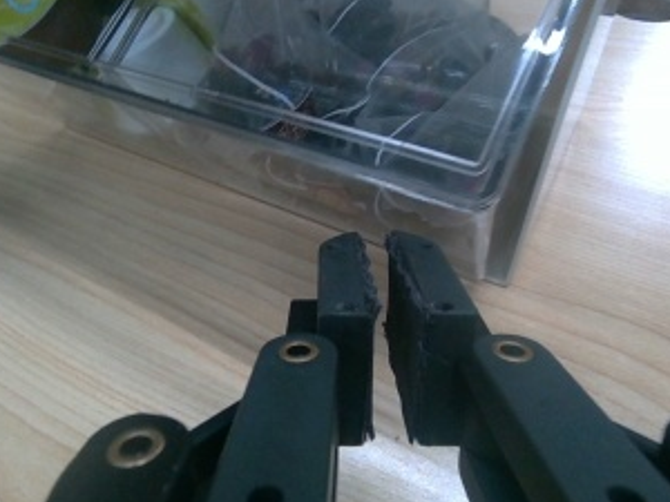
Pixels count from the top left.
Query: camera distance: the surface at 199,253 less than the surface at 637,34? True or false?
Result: true
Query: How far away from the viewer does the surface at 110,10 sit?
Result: The camera is 191 millimetres from the surface at 110,10.
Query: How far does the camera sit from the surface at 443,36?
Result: About 157 millimetres from the camera.
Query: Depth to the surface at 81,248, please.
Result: It's 214 millimetres away.
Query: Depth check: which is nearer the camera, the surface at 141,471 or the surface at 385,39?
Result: It looks like the surface at 141,471 is nearer.
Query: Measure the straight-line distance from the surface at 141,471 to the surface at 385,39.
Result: I'd say 162 millimetres.
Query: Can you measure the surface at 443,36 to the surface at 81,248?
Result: They're about 173 millimetres apart.
